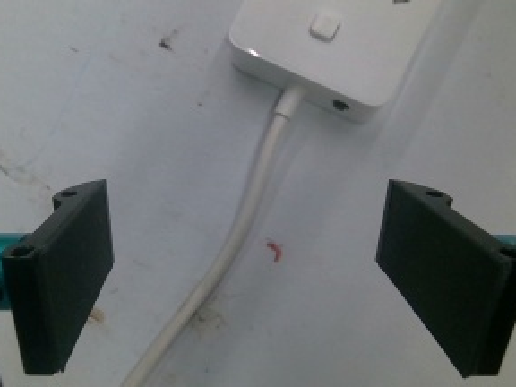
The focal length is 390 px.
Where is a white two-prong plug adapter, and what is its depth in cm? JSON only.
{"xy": [328, 38], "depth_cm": 18.6}
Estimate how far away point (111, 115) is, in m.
0.231
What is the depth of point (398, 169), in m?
0.206
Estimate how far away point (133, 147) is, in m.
0.228
